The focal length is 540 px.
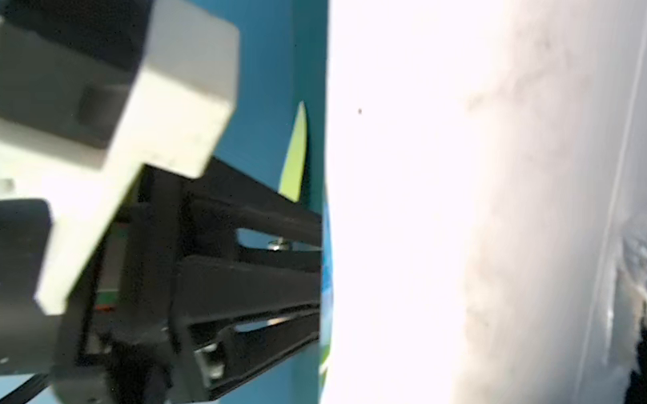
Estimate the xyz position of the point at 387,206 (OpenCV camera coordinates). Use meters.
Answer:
(0.010, 0.001, 0.083)

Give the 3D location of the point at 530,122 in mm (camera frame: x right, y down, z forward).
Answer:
(29, -11, 73)

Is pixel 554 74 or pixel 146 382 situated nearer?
pixel 554 74

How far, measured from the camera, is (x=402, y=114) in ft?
0.275

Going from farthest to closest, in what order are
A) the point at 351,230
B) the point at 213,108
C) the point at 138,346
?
the point at 138,346, the point at 213,108, the point at 351,230

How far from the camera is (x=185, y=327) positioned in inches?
7.17

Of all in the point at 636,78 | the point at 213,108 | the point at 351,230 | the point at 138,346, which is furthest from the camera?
the point at 138,346

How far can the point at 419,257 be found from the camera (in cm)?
7.9

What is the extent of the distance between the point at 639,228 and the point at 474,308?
2.6 centimetres

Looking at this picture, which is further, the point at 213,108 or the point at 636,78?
the point at 213,108

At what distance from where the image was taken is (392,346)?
85mm

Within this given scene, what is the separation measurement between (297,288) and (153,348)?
0.155 ft

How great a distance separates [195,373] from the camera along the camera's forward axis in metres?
0.188

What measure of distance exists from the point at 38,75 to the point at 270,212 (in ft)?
0.257

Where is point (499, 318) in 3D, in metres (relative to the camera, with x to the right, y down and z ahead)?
(0.025, 0.015, 0.073)

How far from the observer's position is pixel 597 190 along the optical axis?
0.222 ft

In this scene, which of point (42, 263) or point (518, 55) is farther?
point (42, 263)

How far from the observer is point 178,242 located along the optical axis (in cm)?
18.7

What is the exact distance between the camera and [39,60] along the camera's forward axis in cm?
14.0

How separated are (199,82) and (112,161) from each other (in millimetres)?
32

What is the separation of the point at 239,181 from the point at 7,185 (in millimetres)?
61

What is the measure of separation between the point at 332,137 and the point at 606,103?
48 millimetres

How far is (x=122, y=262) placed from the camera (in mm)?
180
